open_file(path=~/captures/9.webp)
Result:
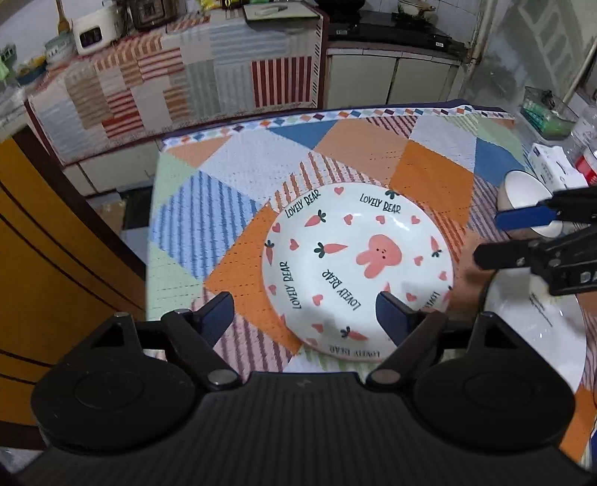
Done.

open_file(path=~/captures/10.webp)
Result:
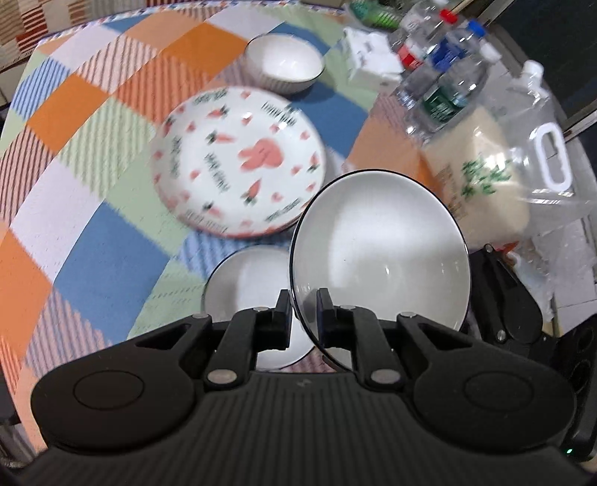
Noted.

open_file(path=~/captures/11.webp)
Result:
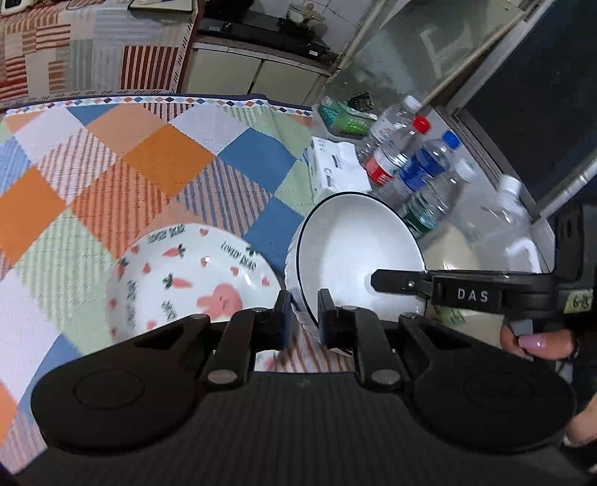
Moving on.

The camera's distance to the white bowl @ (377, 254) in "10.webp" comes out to 184 millimetres.
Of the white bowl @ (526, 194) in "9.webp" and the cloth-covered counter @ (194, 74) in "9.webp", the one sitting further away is the cloth-covered counter.
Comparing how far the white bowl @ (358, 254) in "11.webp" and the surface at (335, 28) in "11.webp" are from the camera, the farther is the surface at (335, 28) in "11.webp".
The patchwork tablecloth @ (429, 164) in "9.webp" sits 397 millimetres from the camera.
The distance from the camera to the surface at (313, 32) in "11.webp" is 1269 millimetres.
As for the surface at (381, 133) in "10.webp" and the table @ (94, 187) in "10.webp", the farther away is the surface at (381, 133) in "10.webp".
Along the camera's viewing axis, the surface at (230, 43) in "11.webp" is 1053 millimetres out.
